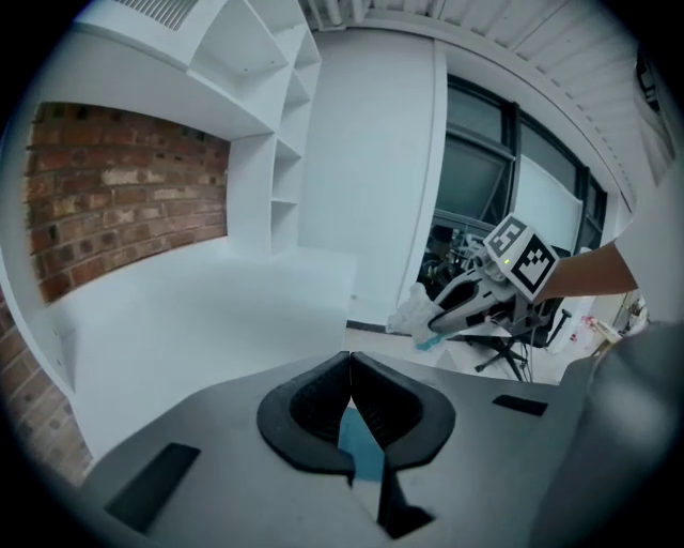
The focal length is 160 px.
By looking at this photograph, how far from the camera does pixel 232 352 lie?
0.219 metres

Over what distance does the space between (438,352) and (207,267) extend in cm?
169.1

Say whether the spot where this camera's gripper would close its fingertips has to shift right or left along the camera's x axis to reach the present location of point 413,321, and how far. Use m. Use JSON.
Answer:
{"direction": "right", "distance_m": 0.096}

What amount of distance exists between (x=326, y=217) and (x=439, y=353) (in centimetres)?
147.7

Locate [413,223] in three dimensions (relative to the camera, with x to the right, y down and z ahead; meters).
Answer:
(0.481, -0.357, 1.093)

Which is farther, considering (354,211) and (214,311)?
(354,211)

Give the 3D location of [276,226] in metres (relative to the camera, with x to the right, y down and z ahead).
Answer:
(-0.395, -0.260, 0.849)

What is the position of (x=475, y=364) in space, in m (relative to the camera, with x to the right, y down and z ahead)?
(1.128, 0.808, 1.083)

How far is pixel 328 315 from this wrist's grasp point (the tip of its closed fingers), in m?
0.264

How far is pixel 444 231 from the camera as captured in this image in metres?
1.446

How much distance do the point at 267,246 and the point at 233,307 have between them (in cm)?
36.1

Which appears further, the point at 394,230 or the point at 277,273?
the point at 394,230

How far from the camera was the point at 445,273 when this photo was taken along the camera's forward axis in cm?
125.3

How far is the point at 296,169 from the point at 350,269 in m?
0.604

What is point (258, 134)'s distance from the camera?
0.461 meters

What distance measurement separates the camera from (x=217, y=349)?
0.704ft

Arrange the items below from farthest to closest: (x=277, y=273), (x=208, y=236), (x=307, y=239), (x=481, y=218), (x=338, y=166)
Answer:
(x=481, y=218) → (x=307, y=239) → (x=338, y=166) → (x=208, y=236) → (x=277, y=273)

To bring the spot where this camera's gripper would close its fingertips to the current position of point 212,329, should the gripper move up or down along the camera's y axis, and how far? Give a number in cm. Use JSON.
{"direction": "down", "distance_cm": 5.7}

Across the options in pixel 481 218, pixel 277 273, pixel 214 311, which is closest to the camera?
pixel 214 311

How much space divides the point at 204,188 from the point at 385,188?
1.031m

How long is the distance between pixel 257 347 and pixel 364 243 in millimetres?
1022

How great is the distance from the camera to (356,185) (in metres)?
1.024

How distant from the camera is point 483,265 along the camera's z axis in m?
0.190

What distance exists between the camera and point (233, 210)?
58.6 cm

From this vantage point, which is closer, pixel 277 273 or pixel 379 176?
pixel 277 273

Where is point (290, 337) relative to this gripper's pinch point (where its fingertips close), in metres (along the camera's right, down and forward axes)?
(-0.113, 0.068, 0.170)

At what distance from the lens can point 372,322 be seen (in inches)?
55.68
